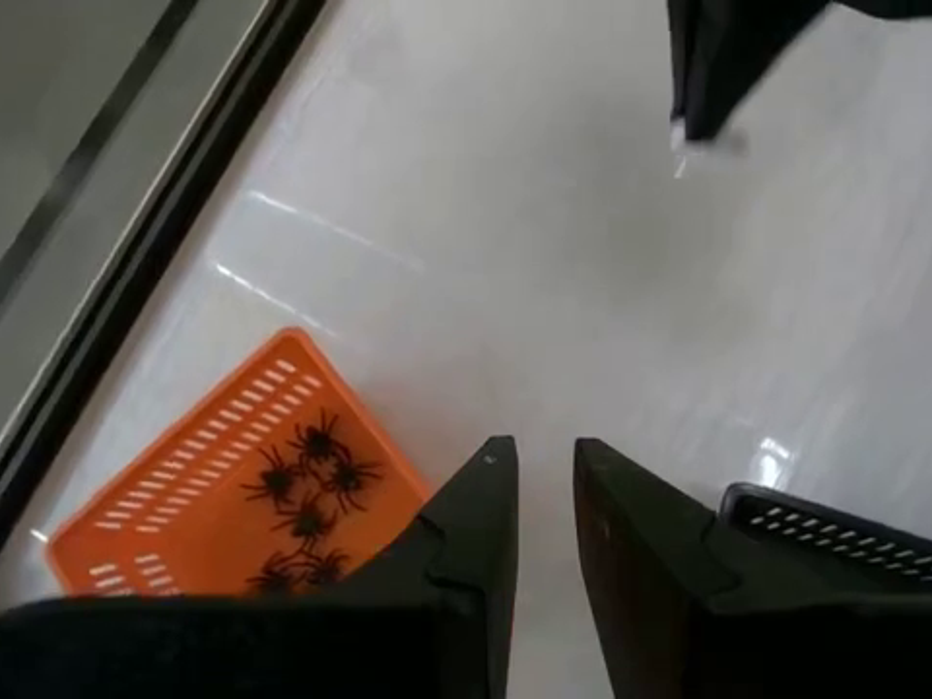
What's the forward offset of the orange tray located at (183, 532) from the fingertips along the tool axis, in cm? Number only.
18
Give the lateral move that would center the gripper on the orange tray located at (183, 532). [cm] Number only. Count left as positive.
17
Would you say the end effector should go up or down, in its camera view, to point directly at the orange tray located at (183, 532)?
down
